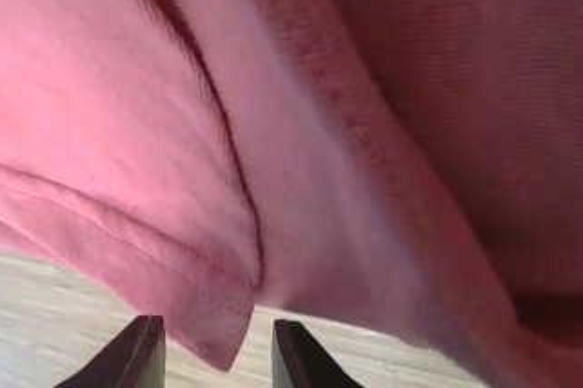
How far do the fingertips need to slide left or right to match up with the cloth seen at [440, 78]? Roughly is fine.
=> right by 0.03 m
